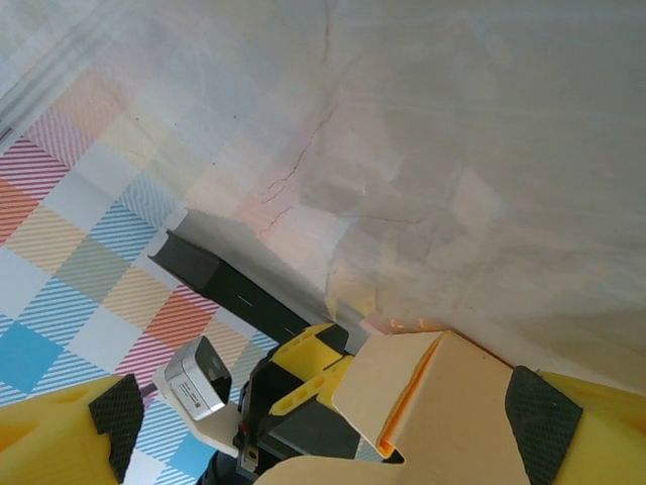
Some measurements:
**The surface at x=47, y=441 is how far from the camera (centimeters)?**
6.4 cm

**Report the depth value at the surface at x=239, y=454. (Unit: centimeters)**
26.0 cm

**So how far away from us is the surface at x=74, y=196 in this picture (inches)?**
26.5 in

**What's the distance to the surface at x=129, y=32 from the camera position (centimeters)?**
7.6 cm

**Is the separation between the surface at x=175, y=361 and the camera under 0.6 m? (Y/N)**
Y

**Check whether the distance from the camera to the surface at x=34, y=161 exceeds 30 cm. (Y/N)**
Y

